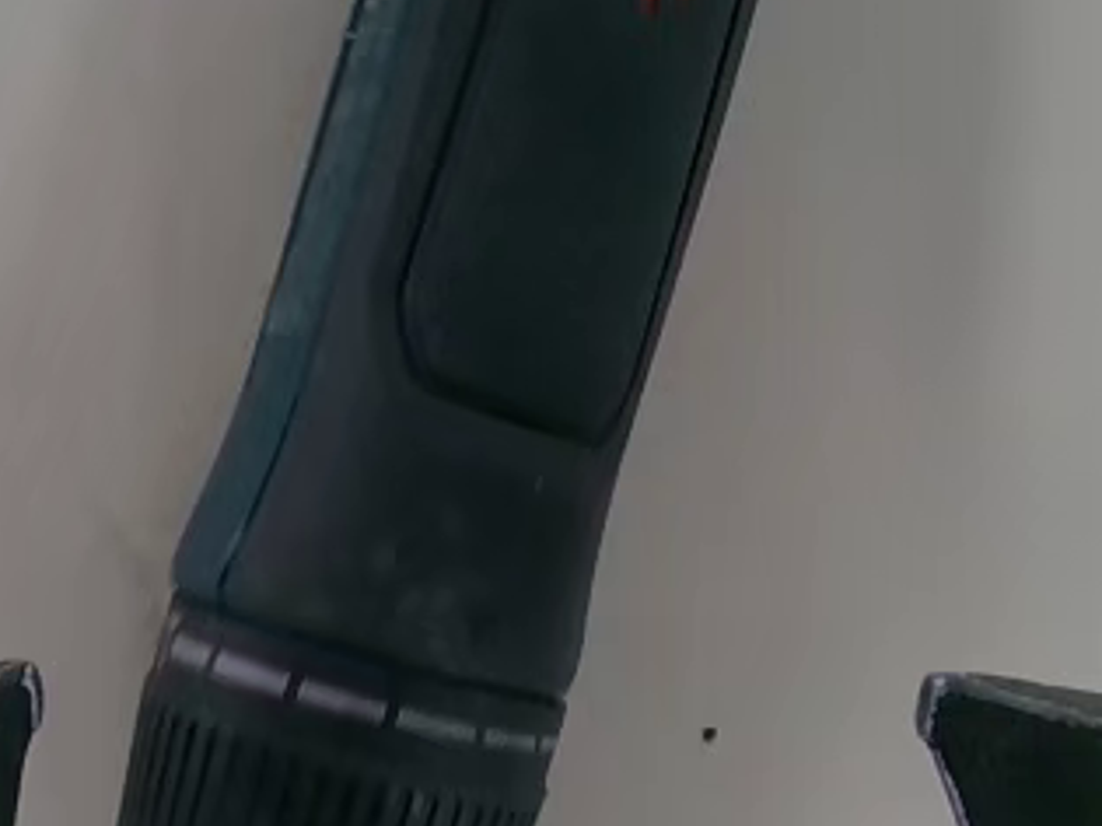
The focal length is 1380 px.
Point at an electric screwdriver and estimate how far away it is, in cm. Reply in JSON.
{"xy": [369, 649], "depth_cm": 11.2}
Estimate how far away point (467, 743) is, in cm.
11.3
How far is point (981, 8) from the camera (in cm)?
14.2
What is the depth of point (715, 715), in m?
0.116
